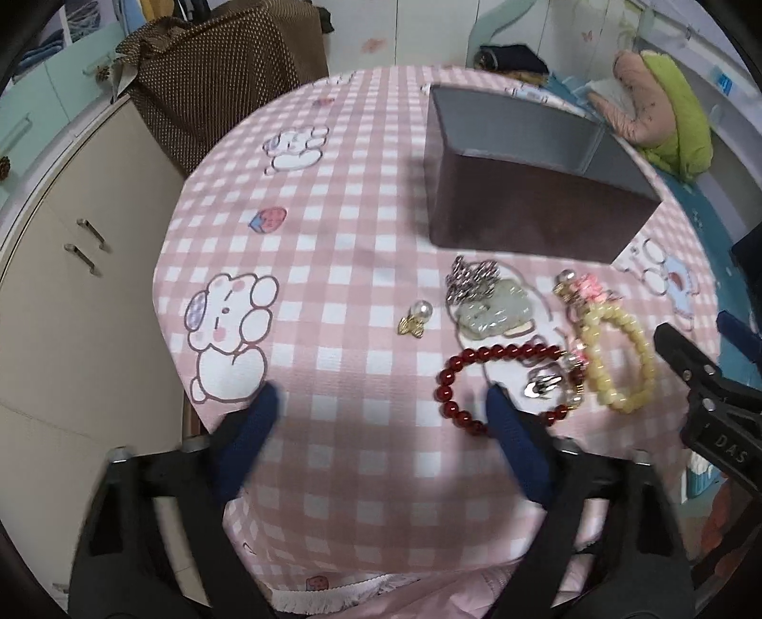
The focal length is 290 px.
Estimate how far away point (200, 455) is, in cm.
6.3
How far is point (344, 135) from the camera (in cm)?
23.4
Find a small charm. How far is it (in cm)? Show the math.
Position in the image: (422, 310)
Edge pixels: (409, 333), (424, 300)
Size in the image = √((424 − 409)² + (333 − 300)²) = 36 px
True size ≈ 1.8 cm
Depth = focal length × true size ÷ size in the image = 290 × 1.8 ÷ 36 = 14.5 cm
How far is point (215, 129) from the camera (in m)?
0.634
